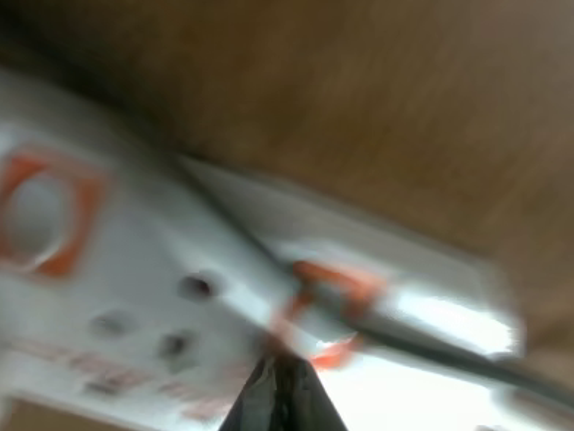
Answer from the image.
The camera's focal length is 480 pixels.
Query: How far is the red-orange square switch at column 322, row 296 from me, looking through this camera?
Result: about 91mm
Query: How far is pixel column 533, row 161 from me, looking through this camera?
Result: about 97mm
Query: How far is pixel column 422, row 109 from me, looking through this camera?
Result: about 92mm
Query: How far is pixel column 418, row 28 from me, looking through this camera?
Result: about 83mm
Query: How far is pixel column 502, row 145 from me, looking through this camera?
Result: about 95mm
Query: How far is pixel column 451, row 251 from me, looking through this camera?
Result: about 110mm
